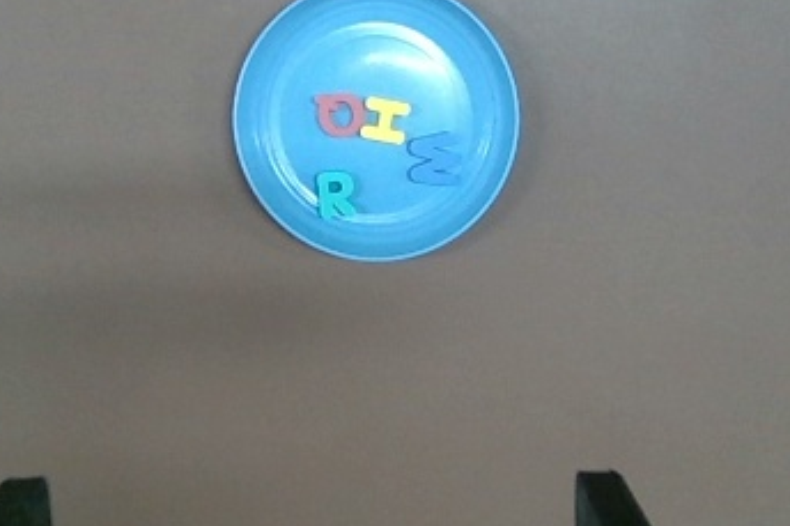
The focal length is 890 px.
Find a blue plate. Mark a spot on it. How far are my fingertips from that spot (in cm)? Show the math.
Where the fingertips would meet: pixel (315, 485), depth: about 16.4 cm
Blue plate: pixel (471, 56), depth: about 62.3 cm
Ahead = object depth - fingertip depth = 62.3 - 16.4 = 45.9 cm
Right of the fingertips: about 7.9 cm
Down from the fingertips: about -13.4 cm
Straight-line distance = sqrt(ahead^2 + right^2 + down^2) = sqrt(45.9^2 + 7.9^2 + (-13.4)^2) = 48.5 cm
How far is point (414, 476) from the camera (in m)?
0.669
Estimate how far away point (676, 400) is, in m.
0.660
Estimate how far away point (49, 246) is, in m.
0.653
